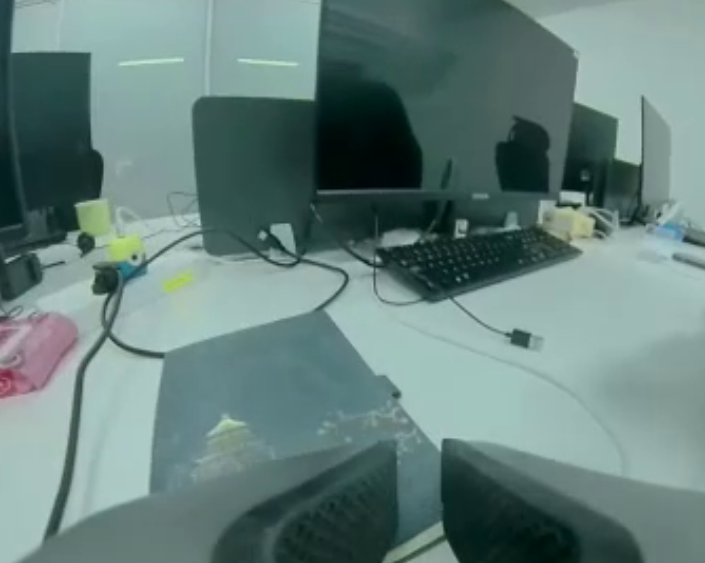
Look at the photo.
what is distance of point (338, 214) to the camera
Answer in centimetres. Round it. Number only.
57

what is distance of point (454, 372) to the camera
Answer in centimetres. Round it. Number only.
25

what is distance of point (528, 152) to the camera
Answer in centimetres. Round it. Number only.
57

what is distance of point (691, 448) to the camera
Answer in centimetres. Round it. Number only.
13

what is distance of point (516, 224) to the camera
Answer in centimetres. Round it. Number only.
76

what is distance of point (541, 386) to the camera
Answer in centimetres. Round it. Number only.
22

